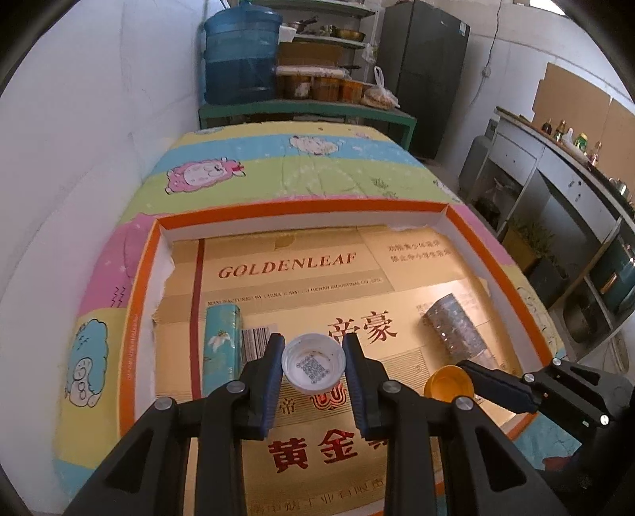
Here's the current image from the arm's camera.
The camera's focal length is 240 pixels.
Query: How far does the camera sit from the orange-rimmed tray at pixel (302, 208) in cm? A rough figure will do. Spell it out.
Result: Twenty-one centimetres.
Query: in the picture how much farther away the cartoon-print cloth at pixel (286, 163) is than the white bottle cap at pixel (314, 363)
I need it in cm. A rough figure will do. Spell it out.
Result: Twenty-one centimetres.
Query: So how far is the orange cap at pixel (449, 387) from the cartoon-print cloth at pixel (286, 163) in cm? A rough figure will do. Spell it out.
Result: Thirty-four centimetres.
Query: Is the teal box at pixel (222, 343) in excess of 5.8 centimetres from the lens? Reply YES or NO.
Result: YES.
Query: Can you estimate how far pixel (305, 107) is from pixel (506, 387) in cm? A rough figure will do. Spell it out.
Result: Eighty-eight centimetres.
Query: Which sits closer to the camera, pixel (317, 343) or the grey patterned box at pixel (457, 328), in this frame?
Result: Pixel (317, 343).
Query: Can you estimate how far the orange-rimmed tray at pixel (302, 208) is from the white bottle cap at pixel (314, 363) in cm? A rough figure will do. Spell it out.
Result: Fourteen centimetres.
